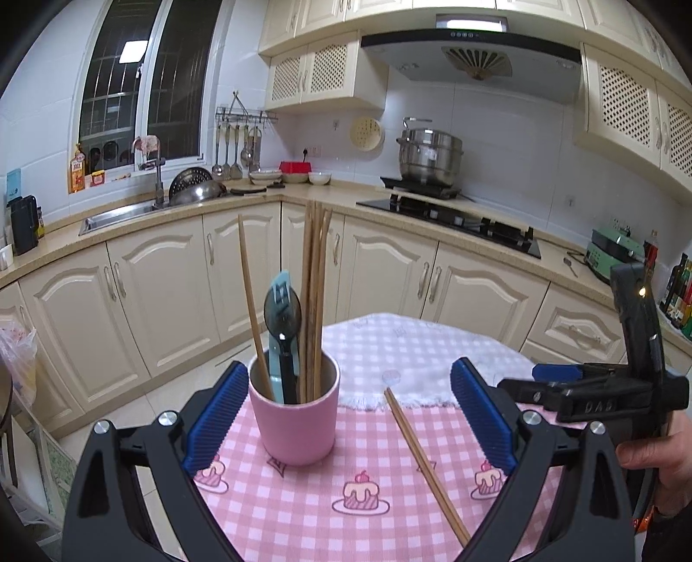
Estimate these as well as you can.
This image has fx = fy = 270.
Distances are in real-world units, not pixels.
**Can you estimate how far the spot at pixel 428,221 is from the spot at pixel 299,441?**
876 mm

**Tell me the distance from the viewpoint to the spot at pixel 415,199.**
Roughly 1017 mm from the viewpoint.

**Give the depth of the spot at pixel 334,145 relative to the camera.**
It's 1616 mm away.

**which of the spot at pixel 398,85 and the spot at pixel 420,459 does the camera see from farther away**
I think the spot at pixel 398,85.

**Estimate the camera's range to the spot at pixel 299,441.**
Its depth is about 206 mm.

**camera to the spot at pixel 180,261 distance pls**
937 mm.

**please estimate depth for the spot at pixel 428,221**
920 mm, roughly.

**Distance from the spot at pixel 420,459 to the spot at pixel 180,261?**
I get 1081 mm.

